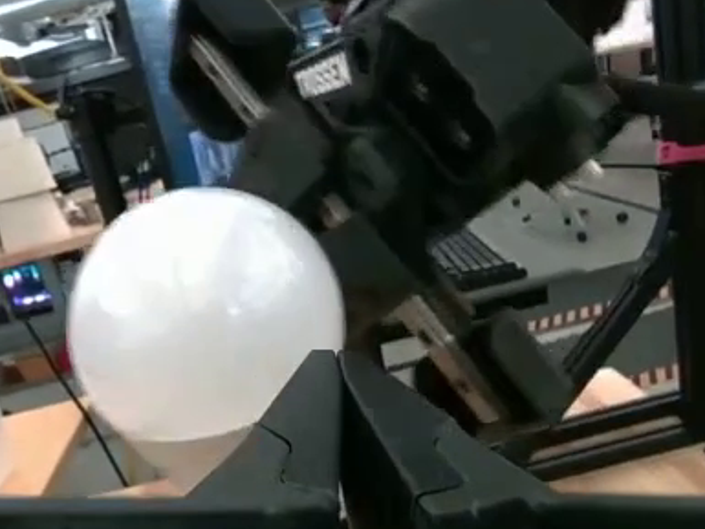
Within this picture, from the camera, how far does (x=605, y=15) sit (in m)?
0.206

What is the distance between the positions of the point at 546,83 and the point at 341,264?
73mm

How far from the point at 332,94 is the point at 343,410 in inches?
5.33

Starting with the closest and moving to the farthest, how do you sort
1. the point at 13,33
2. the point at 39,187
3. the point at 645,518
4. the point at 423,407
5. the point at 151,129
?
the point at 645,518 → the point at 423,407 → the point at 151,129 → the point at 39,187 → the point at 13,33

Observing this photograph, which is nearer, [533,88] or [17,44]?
[533,88]

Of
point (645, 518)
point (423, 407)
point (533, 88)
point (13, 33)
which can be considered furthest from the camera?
point (13, 33)

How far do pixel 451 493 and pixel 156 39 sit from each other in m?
0.931

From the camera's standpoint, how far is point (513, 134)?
15.3 centimetres

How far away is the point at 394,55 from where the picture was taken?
167 millimetres

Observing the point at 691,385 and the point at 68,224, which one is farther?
the point at 68,224

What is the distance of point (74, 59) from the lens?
4541 millimetres

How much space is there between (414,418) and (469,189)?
0.389ft

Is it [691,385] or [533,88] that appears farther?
[691,385]

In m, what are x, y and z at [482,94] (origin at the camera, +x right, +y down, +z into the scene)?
(0.031, -0.042, 0.150)

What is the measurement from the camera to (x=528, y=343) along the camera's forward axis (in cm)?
18.3

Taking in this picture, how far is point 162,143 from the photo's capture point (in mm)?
853

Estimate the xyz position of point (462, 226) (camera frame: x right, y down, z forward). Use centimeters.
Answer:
(3.5, -1.2, 19.9)

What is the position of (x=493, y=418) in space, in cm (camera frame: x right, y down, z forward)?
(4.5, 5.0, 19.5)

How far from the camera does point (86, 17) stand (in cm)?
457.5

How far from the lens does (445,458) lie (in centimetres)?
6.6

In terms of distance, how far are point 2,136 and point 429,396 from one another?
230.5cm

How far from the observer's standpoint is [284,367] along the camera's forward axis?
0.364 feet

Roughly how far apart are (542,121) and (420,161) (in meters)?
0.044
